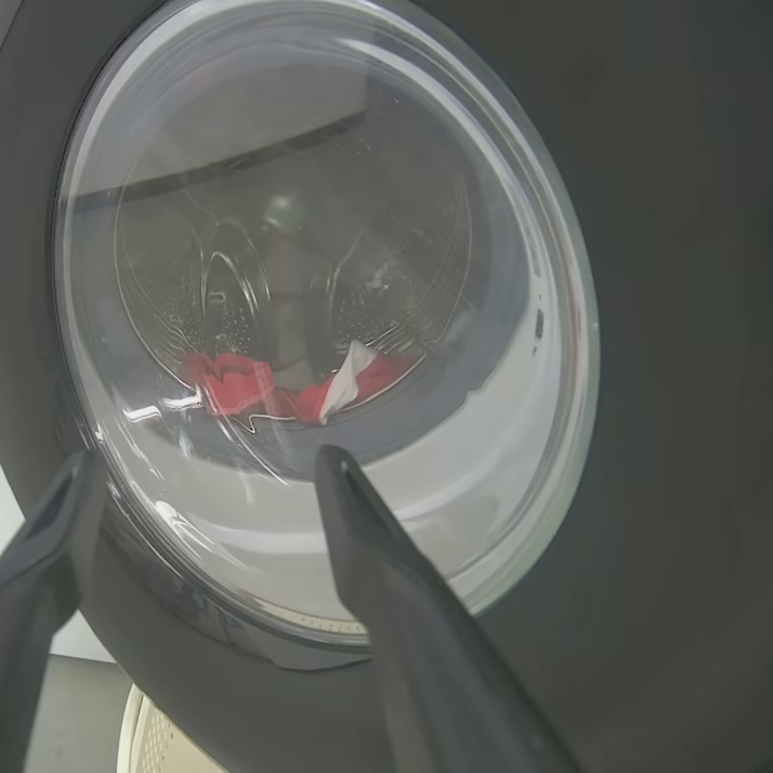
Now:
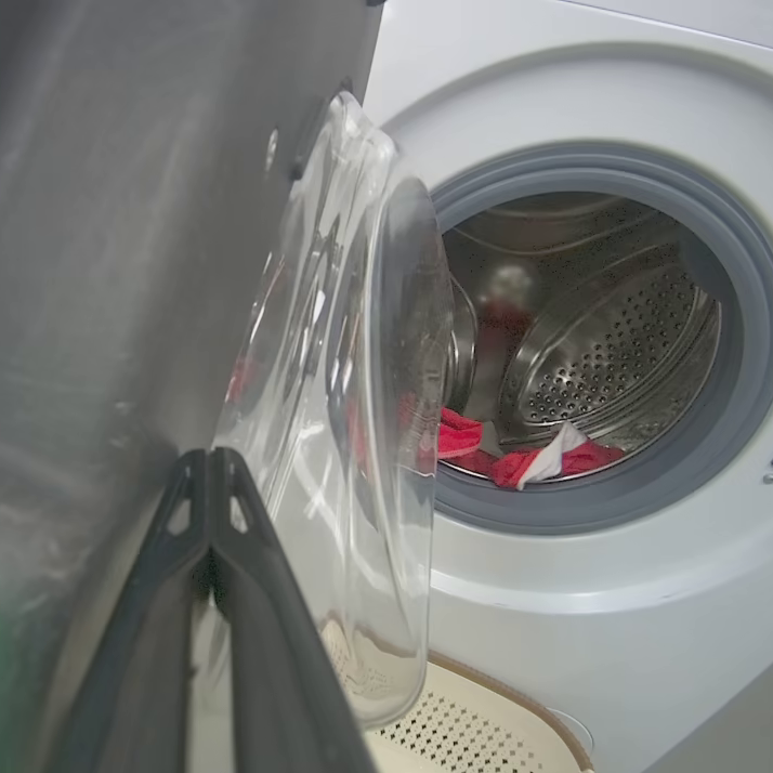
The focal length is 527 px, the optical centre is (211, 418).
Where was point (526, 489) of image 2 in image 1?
[333, 421]
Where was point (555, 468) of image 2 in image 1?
[352, 392]
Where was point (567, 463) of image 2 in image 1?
[365, 384]
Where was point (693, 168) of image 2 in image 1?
[384, 12]
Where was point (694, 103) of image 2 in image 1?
out of view
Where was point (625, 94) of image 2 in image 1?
out of view
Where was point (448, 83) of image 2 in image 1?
out of view
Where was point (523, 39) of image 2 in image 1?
out of view
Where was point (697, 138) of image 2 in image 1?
out of view
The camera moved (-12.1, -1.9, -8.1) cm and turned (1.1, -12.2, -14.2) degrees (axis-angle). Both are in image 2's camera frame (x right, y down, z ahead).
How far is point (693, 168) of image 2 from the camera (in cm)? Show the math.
Match in image 1: (384, 12)
Lens distortion: too large to triangulate
Depth by eye: about 35.7 cm
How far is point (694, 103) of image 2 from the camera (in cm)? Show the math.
Match in image 1: out of view, so can't triangulate
Depth by eye: about 34.1 cm
